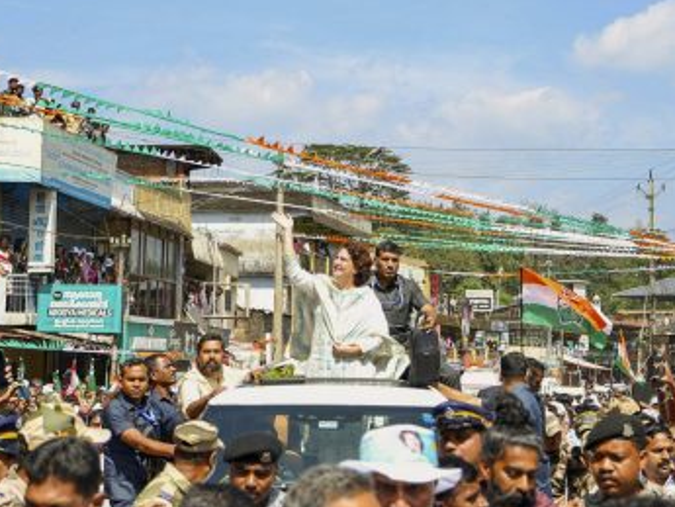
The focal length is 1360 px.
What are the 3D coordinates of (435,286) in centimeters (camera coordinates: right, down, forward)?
(442, 150, 6145)

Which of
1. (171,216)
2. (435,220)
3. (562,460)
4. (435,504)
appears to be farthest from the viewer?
(171,216)

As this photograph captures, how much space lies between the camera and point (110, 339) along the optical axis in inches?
1461

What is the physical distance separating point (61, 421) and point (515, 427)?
2.80 metres

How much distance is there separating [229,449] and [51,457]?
189 centimetres

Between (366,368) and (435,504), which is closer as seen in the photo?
(435,504)

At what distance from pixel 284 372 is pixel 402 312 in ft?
3.11

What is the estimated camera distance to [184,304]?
46.7 meters

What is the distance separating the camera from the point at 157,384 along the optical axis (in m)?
9.23

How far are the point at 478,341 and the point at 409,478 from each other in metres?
74.7

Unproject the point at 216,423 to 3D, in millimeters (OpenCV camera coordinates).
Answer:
(-696, 977, 7803)

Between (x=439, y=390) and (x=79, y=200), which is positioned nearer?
(x=439, y=390)

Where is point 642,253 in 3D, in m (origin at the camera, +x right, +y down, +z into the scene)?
(5.93, 0.00, 26.42)

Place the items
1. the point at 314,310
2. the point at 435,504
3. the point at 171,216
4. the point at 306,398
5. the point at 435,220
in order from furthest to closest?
the point at 171,216 > the point at 435,220 > the point at 314,310 > the point at 306,398 > the point at 435,504

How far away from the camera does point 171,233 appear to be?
4548cm

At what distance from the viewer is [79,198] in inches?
1448

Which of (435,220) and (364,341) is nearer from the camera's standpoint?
(364,341)

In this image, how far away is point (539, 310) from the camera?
20475 millimetres

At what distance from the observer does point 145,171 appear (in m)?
49.5

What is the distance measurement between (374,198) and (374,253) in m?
12.8

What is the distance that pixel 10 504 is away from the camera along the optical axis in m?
6.10

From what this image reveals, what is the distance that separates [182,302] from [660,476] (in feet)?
127

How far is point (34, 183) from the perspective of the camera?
3430 centimetres
